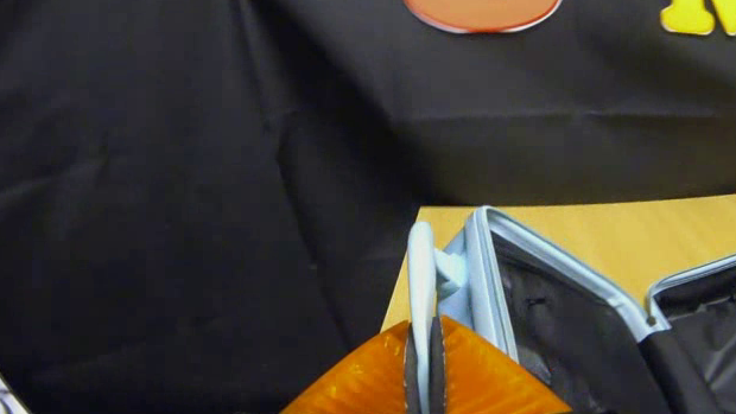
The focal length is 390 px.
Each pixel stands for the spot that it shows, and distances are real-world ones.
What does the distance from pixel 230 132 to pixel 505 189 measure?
48.2 centimetres

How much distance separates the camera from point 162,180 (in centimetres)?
55.3

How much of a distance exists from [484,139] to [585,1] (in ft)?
1.025

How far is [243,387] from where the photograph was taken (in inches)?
27.11

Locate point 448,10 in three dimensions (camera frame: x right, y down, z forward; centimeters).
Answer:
(11.7, -34.9, 51.1)

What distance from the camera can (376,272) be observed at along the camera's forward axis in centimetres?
75.0

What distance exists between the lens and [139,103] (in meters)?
0.504

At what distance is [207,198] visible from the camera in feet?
1.961

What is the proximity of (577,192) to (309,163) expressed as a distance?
48.3 cm

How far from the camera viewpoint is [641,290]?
371 millimetres

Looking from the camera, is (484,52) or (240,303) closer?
(484,52)

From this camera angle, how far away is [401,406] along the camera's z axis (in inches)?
3.51

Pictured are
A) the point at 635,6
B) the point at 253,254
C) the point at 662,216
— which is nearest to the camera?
the point at 635,6

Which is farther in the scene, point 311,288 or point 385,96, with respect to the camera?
point 311,288

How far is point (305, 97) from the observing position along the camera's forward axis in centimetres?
62.3

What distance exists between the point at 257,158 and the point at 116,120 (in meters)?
0.256

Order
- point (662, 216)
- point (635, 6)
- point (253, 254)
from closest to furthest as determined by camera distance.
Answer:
point (635, 6), point (662, 216), point (253, 254)

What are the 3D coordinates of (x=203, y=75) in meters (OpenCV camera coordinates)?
(-0.278, -0.232, 0.549)

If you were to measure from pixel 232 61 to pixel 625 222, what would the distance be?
716 mm

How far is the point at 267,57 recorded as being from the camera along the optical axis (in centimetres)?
59.0

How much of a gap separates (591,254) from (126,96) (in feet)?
2.442

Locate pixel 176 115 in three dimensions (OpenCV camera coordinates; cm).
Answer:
(-31.5, -15.4, 54.2)

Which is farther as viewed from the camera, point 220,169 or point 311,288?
point 311,288
